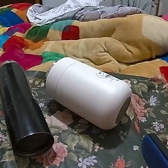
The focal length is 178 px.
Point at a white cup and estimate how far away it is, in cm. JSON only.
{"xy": [88, 91], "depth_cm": 25.6}
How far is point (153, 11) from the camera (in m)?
1.705
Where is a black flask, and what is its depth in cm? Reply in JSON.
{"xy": [22, 108], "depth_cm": 25.5}
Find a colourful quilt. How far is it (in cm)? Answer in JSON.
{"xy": [42, 39], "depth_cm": 74.8}
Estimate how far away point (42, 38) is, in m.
0.750
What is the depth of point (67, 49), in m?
0.655
